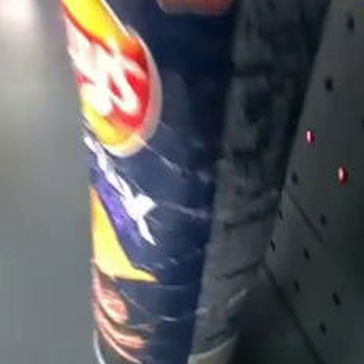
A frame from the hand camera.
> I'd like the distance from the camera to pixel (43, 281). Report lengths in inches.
10 inches.
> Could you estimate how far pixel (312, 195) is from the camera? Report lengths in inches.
9 inches.
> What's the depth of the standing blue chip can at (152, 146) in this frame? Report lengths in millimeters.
135 millimeters.
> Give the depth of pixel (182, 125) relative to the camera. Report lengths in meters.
0.13 meters.
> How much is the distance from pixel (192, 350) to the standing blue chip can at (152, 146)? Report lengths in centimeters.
10 centimeters.
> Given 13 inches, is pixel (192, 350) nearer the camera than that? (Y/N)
Y.
